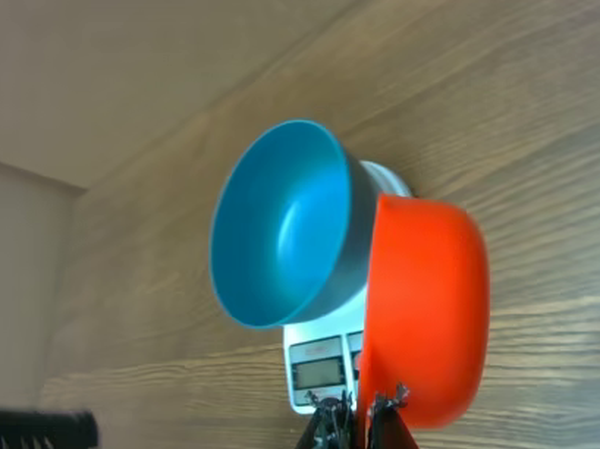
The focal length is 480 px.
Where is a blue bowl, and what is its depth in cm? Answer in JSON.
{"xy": [295, 209], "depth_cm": 44.8}
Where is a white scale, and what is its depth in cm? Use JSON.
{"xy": [322, 339], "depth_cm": 42.2}
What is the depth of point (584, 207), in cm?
32.3
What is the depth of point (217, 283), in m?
0.403
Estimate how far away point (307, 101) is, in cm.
54.9
